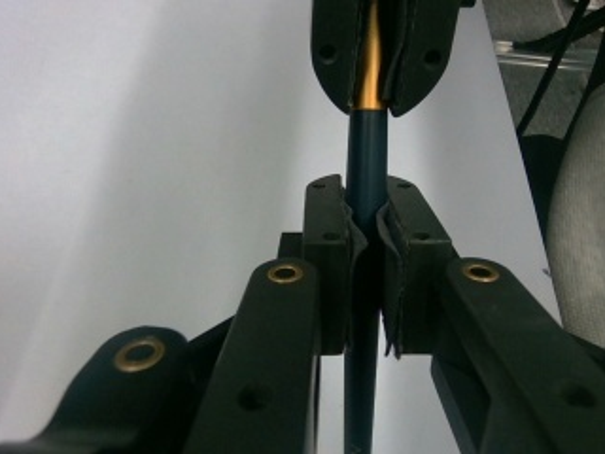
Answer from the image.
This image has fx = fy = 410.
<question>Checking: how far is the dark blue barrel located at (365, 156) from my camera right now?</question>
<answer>8.2 cm, roughly.</answer>
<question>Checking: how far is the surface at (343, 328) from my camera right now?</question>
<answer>7.2 cm, roughly.</answer>
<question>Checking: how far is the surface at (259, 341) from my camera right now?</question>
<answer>5.2 cm, roughly.</answer>
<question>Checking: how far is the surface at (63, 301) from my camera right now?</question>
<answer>16.1 cm, roughly.</answer>
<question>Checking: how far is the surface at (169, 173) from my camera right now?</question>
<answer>19.1 cm, roughly.</answer>
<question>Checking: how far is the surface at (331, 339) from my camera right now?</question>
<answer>7.2 cm, roughly.</answer>
